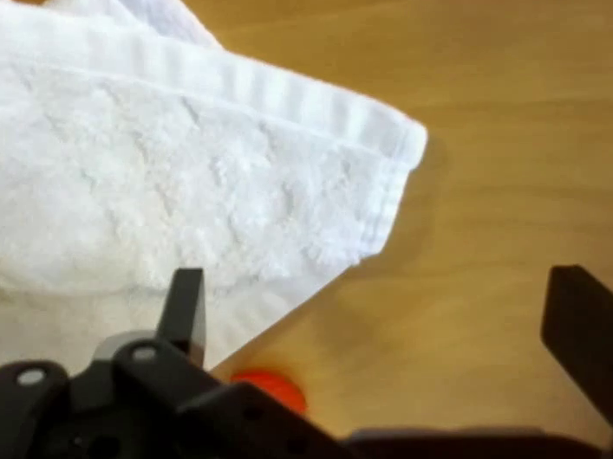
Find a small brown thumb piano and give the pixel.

I don't see a small brown thumb piano.

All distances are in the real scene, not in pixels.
dist the spot at pixel (444, 352) to the spot at pixel (577, 152)? Tell me briefly.

Roughly 8.3 centimeters in a straight line.

What's the depth to the towel located at (91, 152)? Tell me briefly.

About 17.3 centimeters from the camera.

